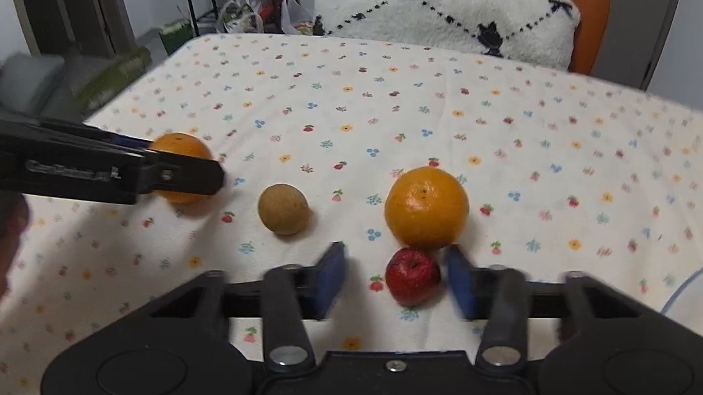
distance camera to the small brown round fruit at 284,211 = 17 centimeters
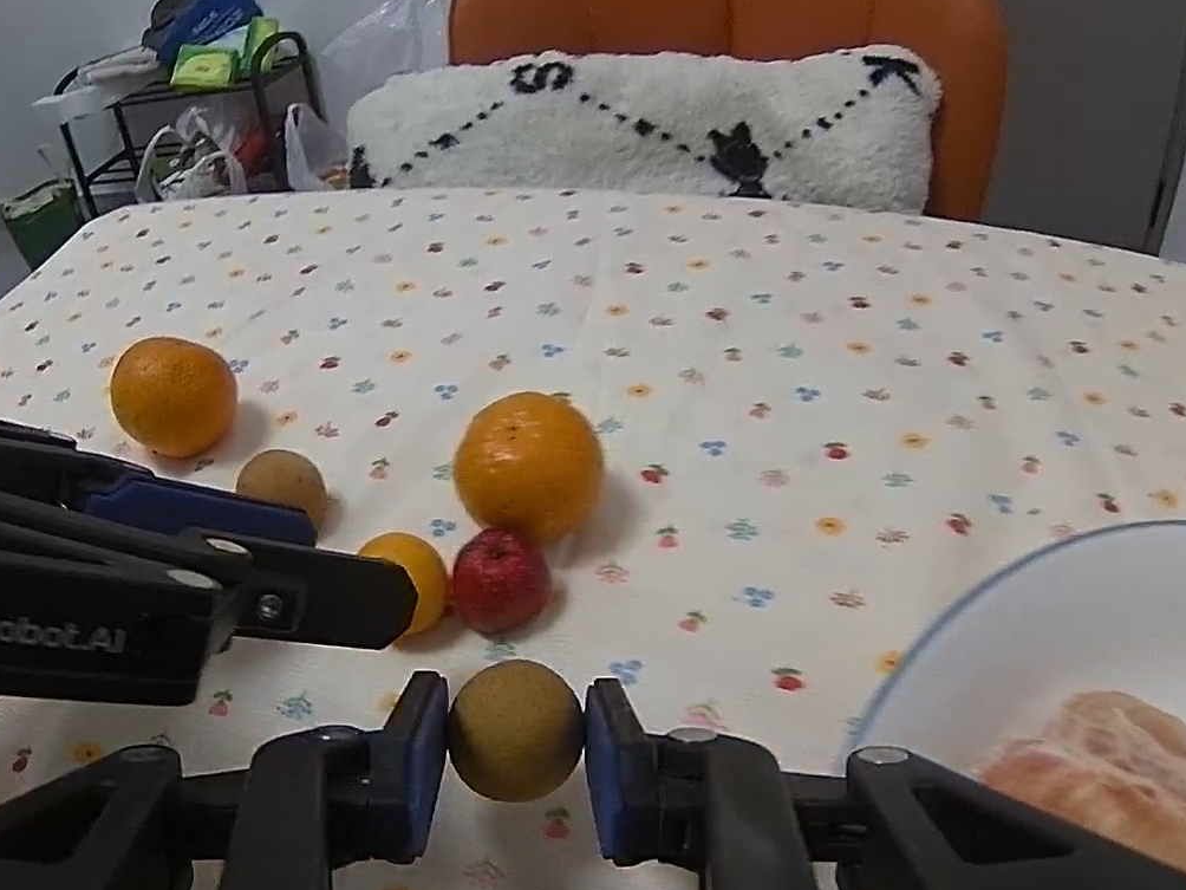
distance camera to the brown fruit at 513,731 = 12 centimeters
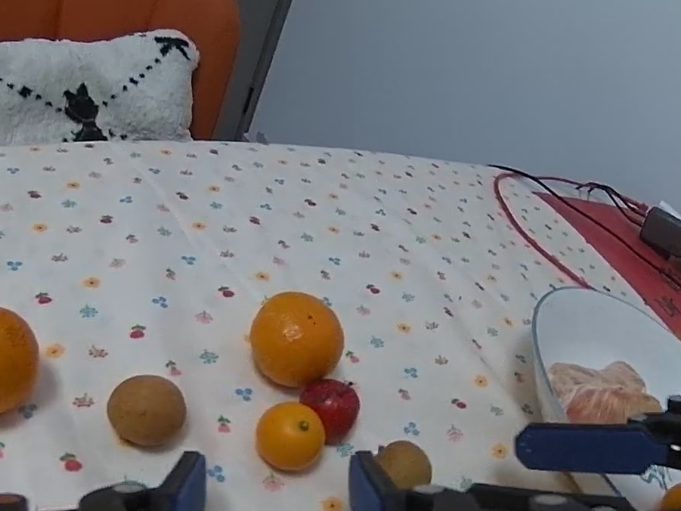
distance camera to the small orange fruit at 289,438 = 20 centimeters
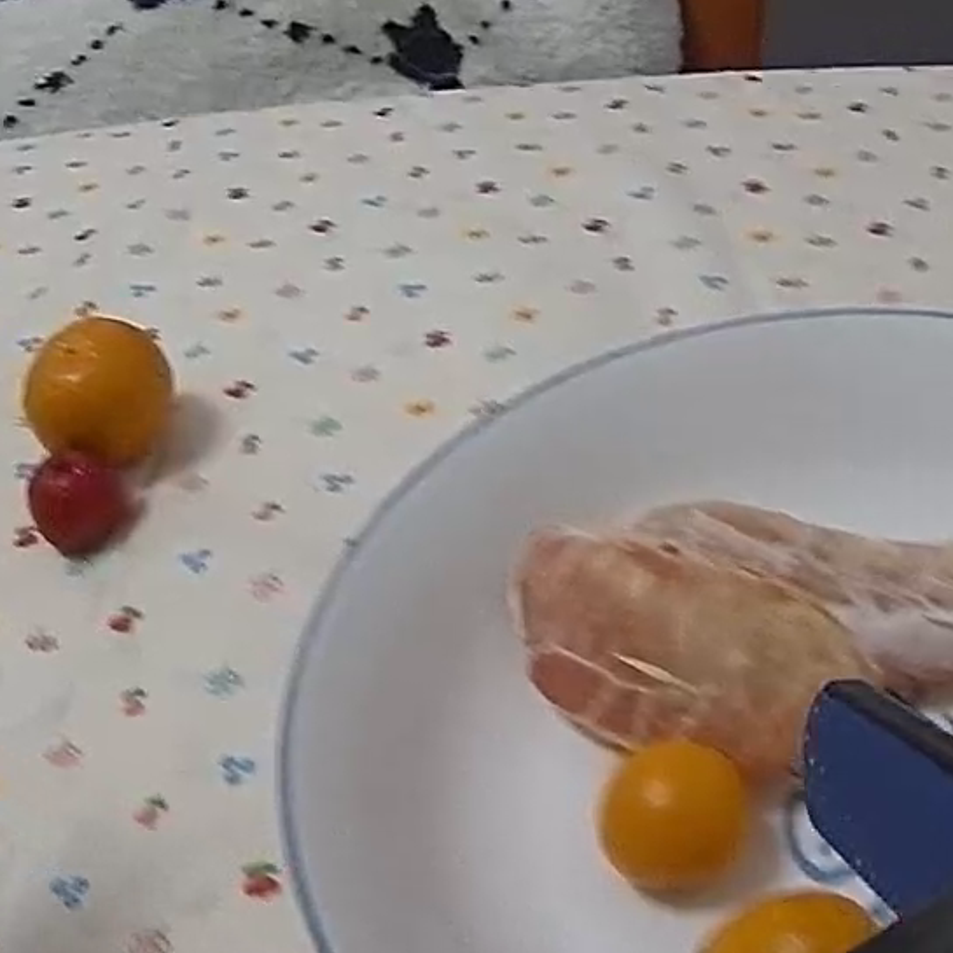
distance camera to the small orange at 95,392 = 32 centimeters
